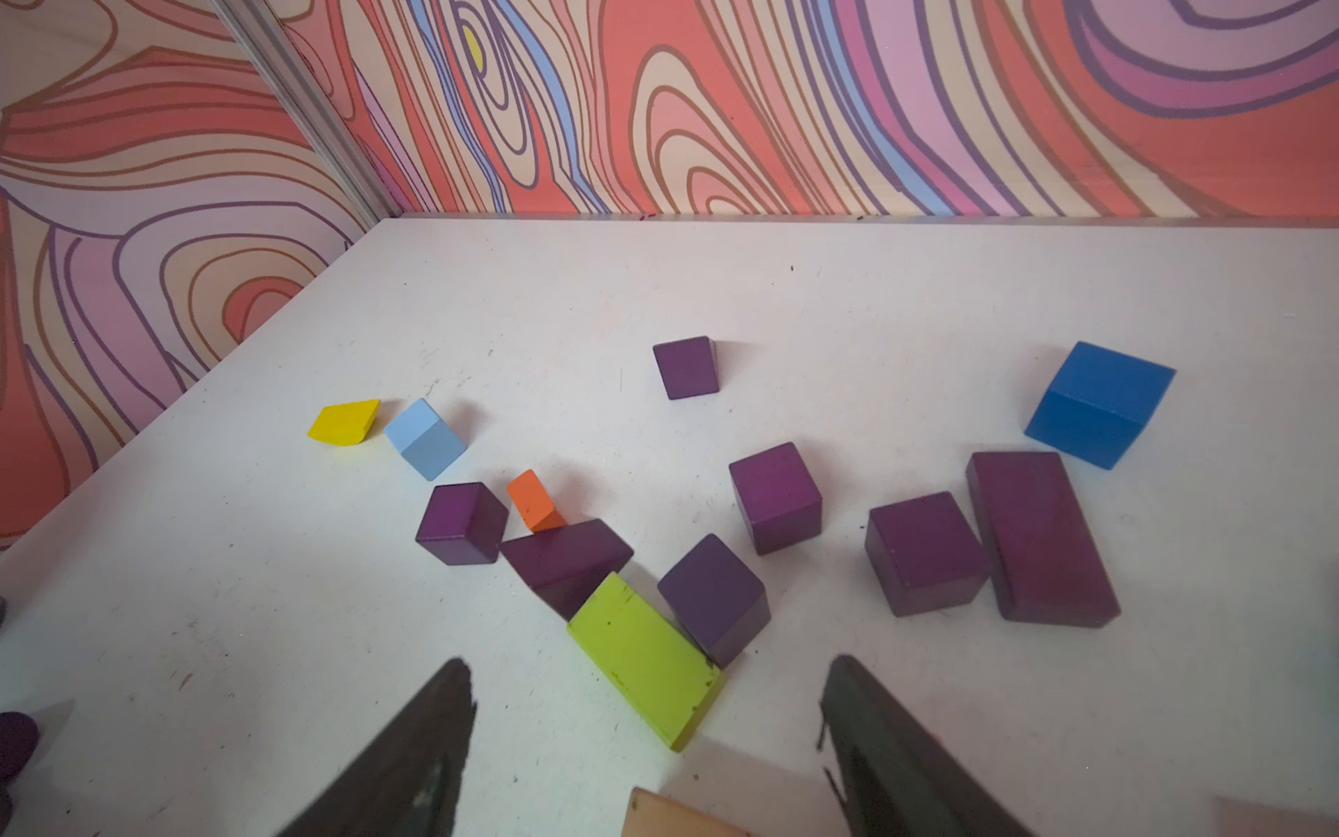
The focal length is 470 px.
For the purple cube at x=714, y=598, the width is 3.9 cm.
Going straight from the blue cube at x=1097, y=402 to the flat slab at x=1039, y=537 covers 5.5 cm.
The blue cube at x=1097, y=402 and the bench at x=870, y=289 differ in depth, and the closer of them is the blue cube.
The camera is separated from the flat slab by 17.0 cm.
